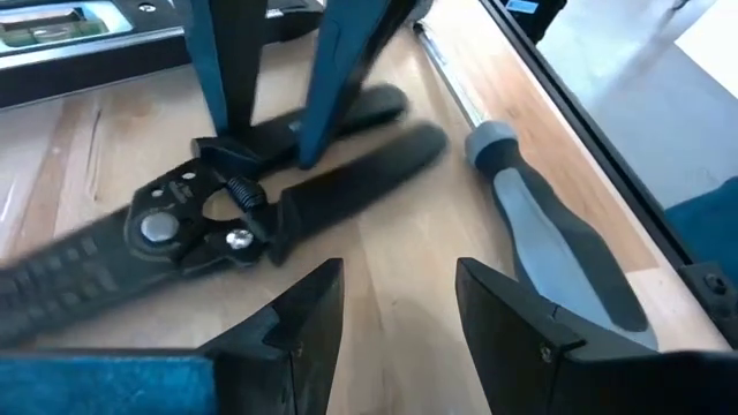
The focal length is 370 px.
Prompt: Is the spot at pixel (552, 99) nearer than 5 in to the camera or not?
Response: no

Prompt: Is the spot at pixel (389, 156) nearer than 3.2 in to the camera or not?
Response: no

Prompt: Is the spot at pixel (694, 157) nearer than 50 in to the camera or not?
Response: no

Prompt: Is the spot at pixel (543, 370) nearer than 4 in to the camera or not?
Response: yes

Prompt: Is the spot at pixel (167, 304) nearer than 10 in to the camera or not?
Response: yes

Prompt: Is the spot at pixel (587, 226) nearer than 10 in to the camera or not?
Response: yes

